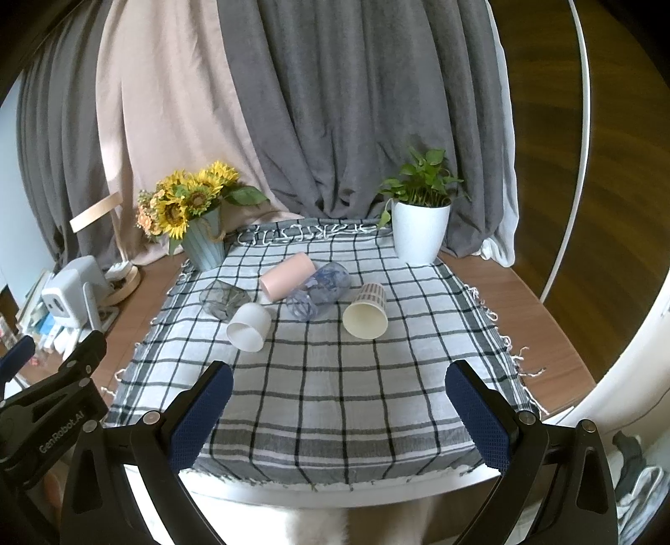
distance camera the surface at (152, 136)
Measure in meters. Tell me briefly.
Depth: 0.483m.
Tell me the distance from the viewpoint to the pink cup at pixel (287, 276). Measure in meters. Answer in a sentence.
The pink cup at pixel (287, 276) sits about 0.503m away.
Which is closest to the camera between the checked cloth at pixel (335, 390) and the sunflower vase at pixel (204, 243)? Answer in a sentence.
The checked cloth is nearer the lens.
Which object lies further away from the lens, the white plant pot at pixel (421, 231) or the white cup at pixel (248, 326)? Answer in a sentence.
That's the white plant pot.
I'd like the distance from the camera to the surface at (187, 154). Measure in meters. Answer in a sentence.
It's 0.565m away.
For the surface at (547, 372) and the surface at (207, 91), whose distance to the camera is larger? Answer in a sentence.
It would be the surface at (207, 91).
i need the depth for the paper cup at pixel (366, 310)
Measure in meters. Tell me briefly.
Depth: 0.415m.
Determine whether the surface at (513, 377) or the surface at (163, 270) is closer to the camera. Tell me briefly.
The surface at (513, 377), it seems.
